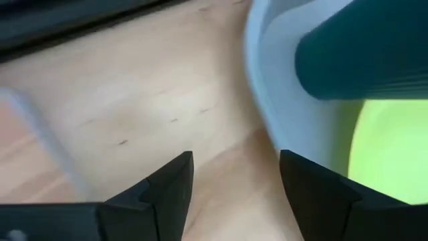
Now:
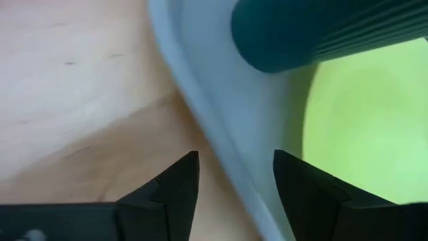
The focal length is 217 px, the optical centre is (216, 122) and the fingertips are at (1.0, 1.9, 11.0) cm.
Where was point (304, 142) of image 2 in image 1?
[350, 171]
